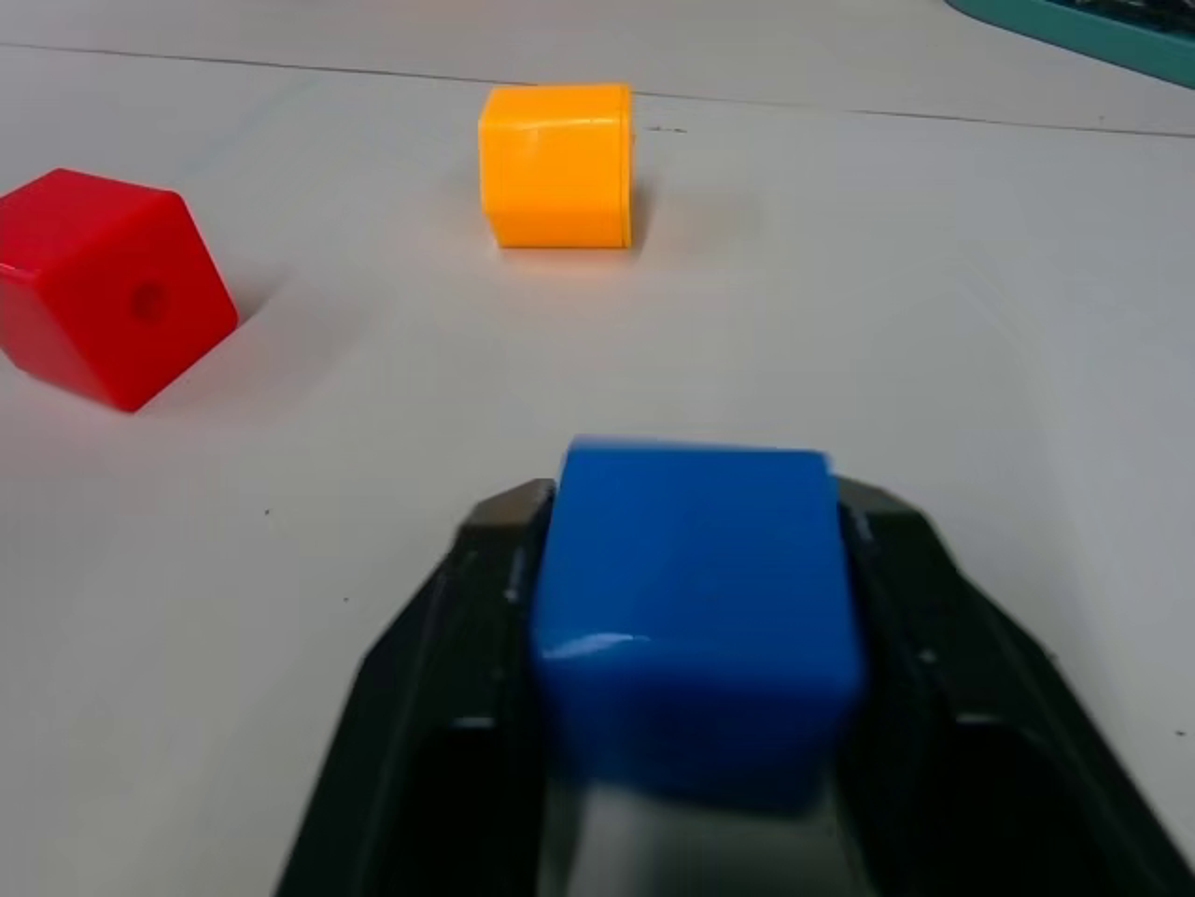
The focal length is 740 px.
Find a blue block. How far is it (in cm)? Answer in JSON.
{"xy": [695, 640], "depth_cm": 6.3}
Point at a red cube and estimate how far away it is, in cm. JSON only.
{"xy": [114, 298], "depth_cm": 12.6}
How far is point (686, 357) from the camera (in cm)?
14.3
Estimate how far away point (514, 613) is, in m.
0.07
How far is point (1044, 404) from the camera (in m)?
0.13
